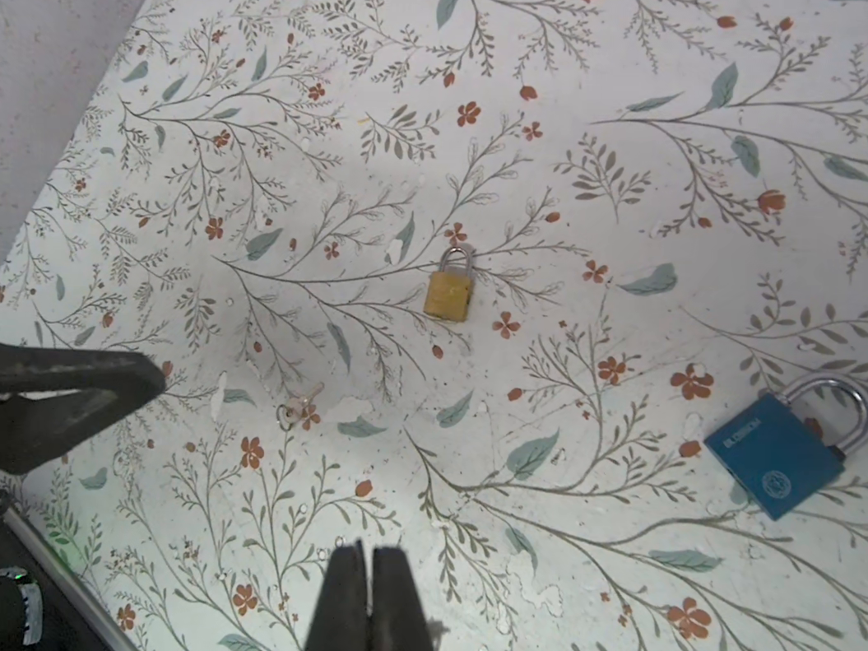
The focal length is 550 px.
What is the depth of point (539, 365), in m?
0.299
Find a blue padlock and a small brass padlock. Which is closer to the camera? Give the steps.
Blue padlock: at (768, 448), depth: about 23.6 cm
Small brass padlock: at (450, 290), depth: about 32.2 cm
Comparison: 23.6 < 32.2
Answer: blue padlock
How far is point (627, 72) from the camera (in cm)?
32.7
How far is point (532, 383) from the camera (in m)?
0.297
